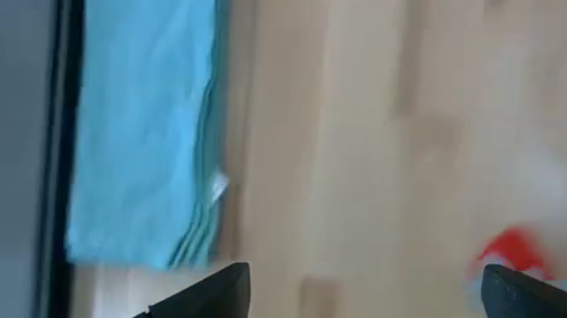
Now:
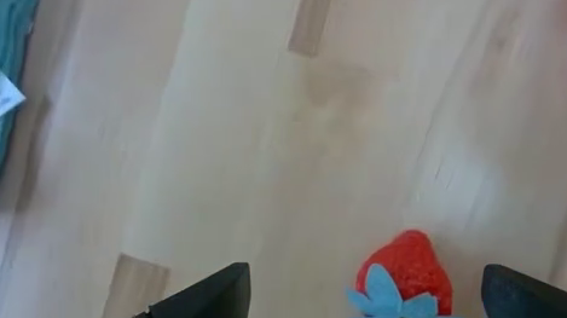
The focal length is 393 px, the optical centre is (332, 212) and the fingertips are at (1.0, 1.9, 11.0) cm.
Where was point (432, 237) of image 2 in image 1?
[528, 230]
